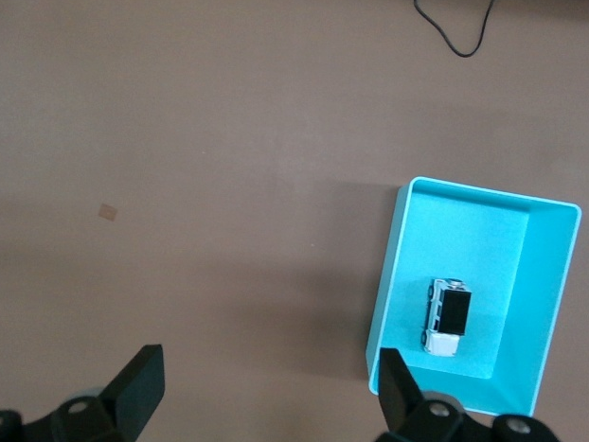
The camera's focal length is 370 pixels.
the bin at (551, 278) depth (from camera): 52.0 centimetres
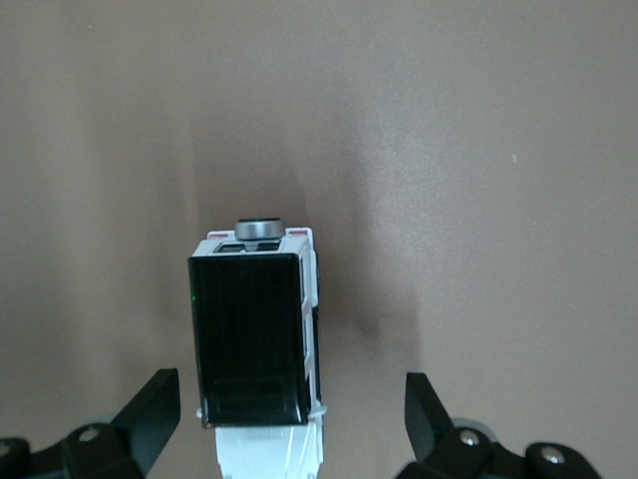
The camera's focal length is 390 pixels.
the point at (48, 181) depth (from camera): 19.1 centimetres
